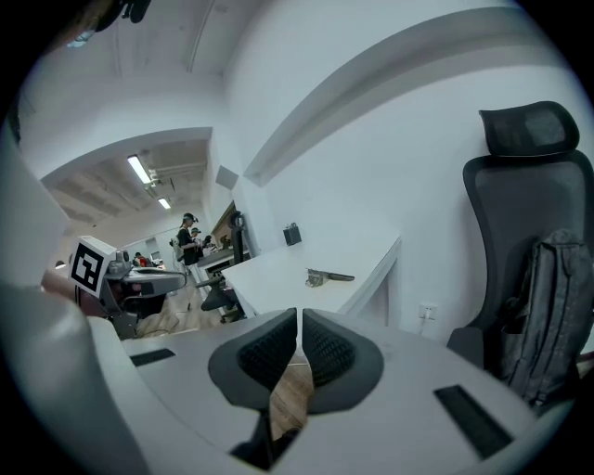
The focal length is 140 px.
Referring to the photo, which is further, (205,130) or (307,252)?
(205,130)

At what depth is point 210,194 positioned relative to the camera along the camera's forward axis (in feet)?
11.224

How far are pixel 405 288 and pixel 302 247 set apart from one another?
0.661 metres

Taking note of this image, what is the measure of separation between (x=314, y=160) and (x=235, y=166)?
0.898 metres

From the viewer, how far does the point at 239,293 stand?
1.535ft

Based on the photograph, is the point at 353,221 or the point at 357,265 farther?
the point at 353,221

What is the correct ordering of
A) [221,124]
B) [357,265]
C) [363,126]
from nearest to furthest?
1. [357,265]
2. [363,126]
3. [221,124]

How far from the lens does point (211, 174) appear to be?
285.5cm

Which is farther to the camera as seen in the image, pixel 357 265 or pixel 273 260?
pixel 273 260

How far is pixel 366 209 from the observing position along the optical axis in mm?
681

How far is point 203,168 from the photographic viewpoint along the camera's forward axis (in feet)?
10.914

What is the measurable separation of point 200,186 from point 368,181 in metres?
5.763

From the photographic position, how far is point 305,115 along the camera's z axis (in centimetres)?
67.0

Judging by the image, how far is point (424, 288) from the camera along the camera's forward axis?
0.536 metres

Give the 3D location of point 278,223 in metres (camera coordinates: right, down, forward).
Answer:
(-0.181, -0.149, 1.351)

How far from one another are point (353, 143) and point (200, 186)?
223.21 inches

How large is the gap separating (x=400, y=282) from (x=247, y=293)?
744 millimetres

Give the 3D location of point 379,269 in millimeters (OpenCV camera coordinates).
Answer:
(252, 97, 393)

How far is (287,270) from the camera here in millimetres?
583

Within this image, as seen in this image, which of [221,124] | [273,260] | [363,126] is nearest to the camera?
[363,126]

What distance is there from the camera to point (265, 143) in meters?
0.876

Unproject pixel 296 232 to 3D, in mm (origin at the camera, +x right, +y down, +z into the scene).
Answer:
(-8, -48, 1127)

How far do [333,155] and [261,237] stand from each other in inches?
39.71
